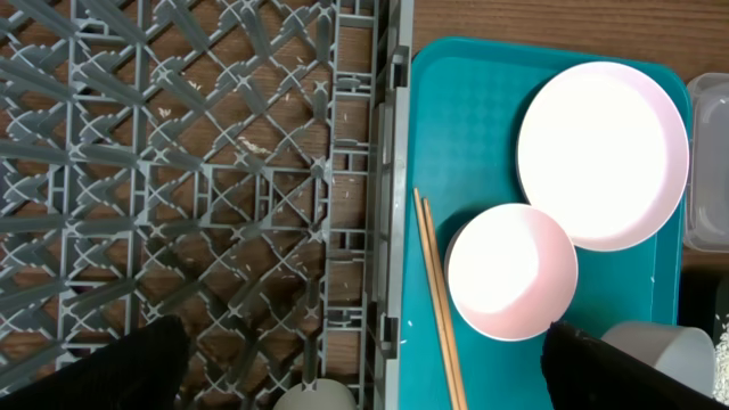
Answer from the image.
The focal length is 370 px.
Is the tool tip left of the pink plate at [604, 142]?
Yes

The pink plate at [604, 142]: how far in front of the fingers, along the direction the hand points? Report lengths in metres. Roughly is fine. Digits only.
0.30

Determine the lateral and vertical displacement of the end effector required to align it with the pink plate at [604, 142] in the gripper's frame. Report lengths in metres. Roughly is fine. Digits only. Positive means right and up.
(0.25, -0.04)

